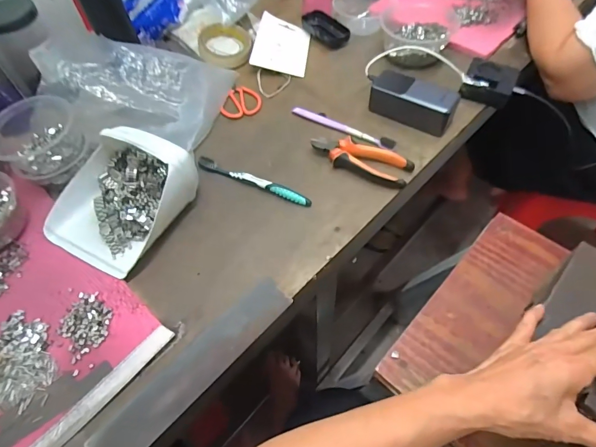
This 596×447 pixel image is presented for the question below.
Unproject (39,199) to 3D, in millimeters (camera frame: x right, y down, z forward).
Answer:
(-364, -34, 532)

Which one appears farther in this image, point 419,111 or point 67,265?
point 419,111

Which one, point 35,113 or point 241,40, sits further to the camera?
point 241,40

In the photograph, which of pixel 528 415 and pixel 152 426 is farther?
pixel 152 426

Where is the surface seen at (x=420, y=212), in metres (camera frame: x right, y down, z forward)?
(0.389, -0.036, 1.196)

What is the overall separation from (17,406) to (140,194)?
26.4 cm

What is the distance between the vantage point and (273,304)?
1.454 ft

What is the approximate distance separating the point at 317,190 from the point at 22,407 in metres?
0.417

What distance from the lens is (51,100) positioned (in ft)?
1.775

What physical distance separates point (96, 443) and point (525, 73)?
0.859m

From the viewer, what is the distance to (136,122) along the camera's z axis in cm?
59.5

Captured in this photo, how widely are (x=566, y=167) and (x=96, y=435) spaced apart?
934mm

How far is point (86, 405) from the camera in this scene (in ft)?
1.267

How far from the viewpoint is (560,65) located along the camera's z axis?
0.632 metres

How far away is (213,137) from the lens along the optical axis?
601 millimetres

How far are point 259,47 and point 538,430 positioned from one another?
0.683m

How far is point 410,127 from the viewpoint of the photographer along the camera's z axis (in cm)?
60.2

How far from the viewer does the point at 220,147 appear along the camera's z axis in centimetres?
58.6

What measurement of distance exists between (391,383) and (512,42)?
26.25 inches

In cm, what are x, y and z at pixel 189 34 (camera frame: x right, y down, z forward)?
(-21.0, -36.5, 73.0)

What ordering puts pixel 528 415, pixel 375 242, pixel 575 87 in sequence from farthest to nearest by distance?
pixel 375 242
pixel 575 87
pixel 528 415

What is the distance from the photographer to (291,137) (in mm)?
600

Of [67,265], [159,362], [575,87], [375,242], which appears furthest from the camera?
[375,242]
